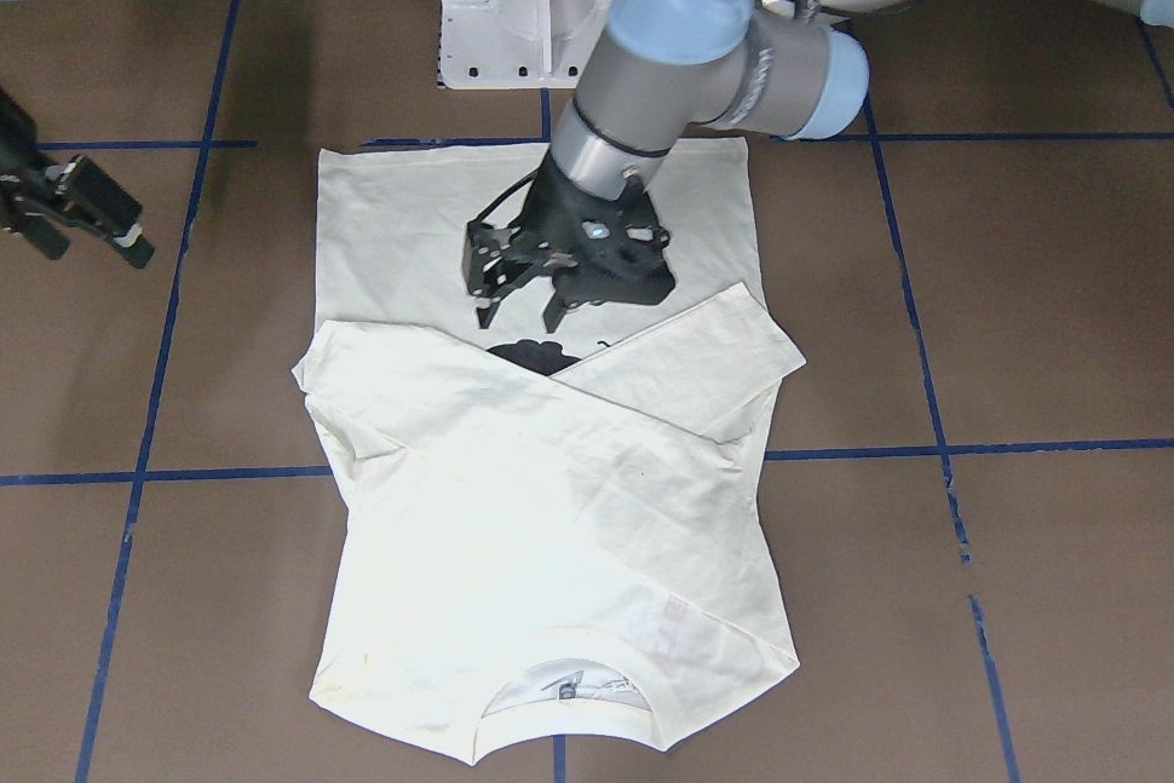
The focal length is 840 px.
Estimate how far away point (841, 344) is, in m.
0.906
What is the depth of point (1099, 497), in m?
0.846
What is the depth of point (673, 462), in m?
0.829
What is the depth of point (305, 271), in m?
0.912
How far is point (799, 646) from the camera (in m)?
0.768
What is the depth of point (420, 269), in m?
0.911
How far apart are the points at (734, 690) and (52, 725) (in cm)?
58.9
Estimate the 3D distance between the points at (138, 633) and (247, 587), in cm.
9.7
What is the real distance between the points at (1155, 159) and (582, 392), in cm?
76.9
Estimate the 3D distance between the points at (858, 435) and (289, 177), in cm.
69.5
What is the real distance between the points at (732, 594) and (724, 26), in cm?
51.2
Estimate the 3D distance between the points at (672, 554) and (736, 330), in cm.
25.1
